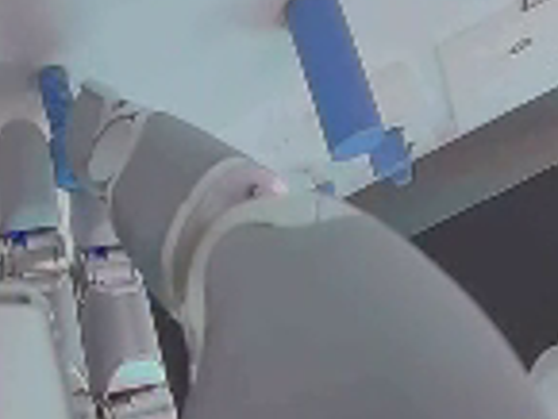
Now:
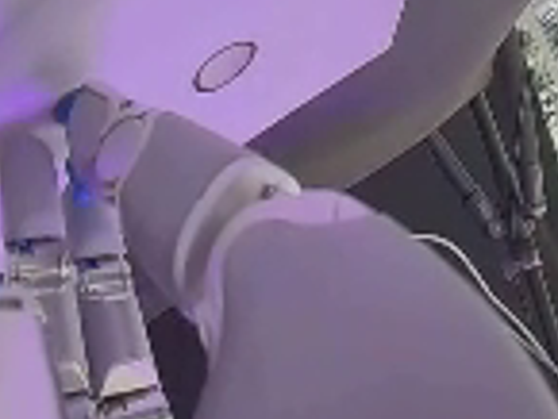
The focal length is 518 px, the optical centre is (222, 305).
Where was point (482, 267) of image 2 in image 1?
out of view
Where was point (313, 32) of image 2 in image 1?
out of view
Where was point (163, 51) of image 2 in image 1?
out of view
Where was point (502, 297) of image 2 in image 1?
out of view
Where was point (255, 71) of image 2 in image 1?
out of view
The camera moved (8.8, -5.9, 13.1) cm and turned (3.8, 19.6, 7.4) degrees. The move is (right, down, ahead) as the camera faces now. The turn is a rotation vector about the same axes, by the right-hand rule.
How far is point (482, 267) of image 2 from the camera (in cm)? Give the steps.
Same point in image 1: out of view, so can't triangulate
Depth by eye ≈ 64.5 cm
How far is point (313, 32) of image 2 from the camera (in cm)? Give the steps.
Same point in image 1: out of view, so can't triangulate
Depth by eye ≈ 17.6 cm
